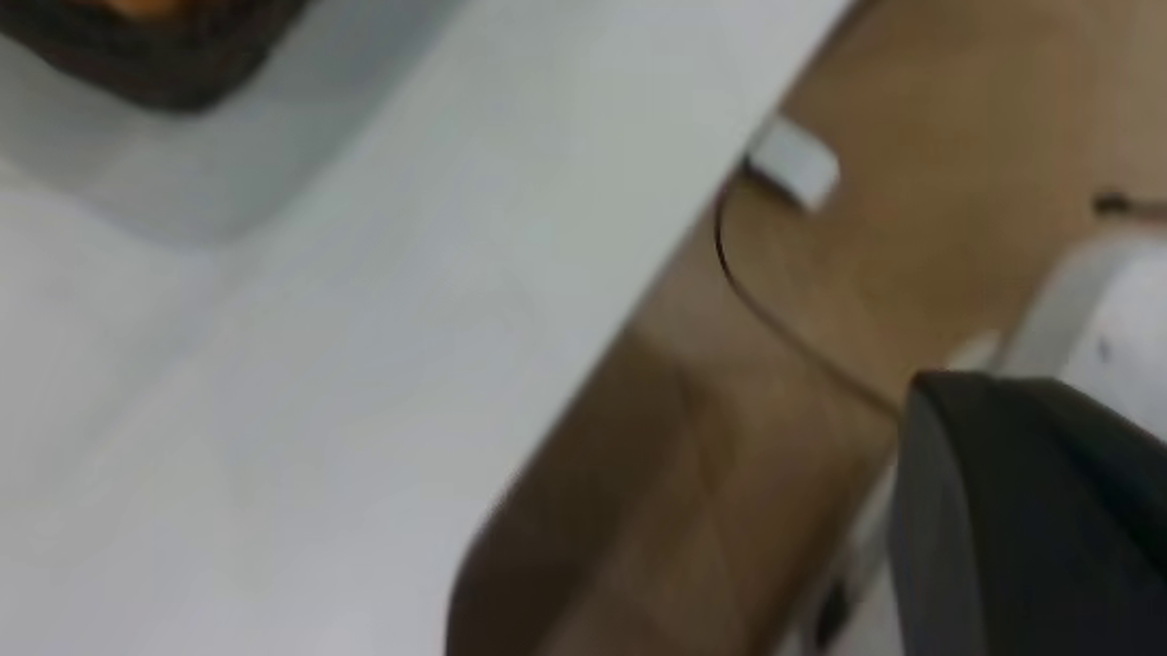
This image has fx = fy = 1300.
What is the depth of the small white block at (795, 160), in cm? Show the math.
True span ≈ 7.1 cm
Opposite edges: (777, 188), (813, 135)
Apparent span = √((813 − 777)² + (188 − 135)²) = 64 px
Distance from the camera = focal length × true span / apparent span = 1300 × 7.1 / 64 = 144.2 cm
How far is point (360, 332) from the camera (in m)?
0.392
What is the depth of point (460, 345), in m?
0.393
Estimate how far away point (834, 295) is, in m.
1.427
